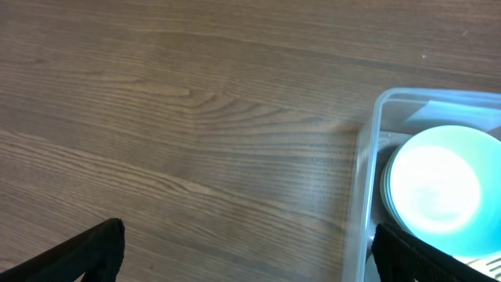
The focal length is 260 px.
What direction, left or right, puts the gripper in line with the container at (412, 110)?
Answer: right
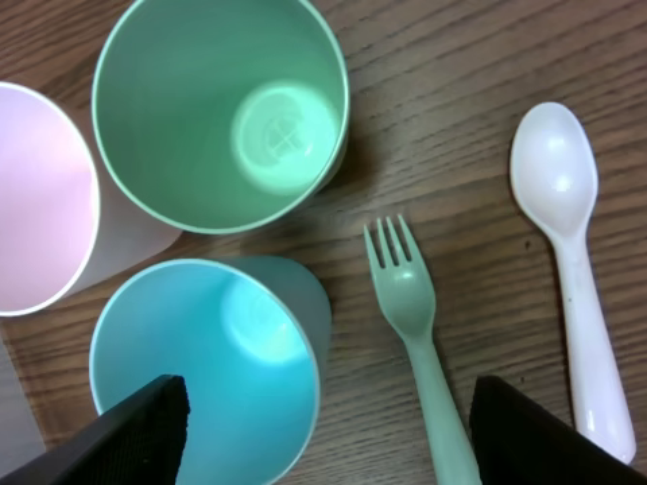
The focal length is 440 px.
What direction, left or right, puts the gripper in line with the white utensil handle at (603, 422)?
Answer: right
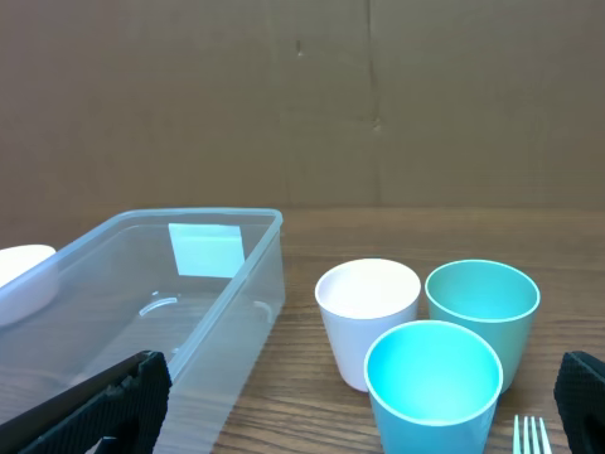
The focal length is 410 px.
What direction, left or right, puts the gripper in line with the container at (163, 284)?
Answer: left
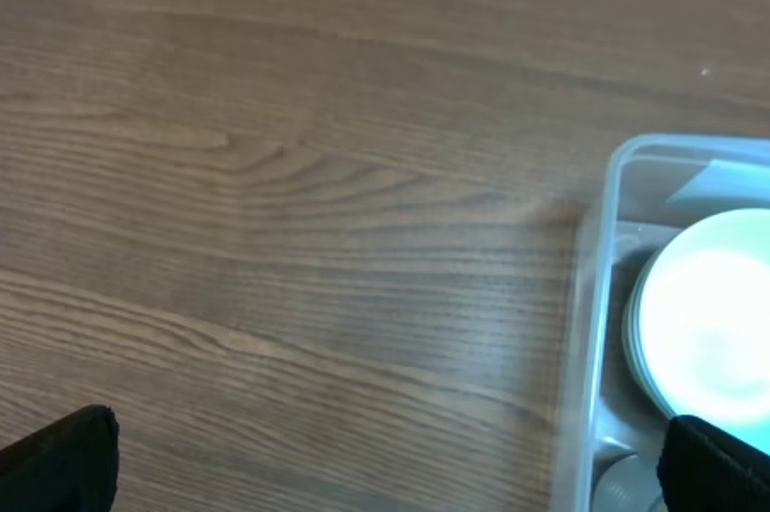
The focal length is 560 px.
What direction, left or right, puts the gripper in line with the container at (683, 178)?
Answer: right
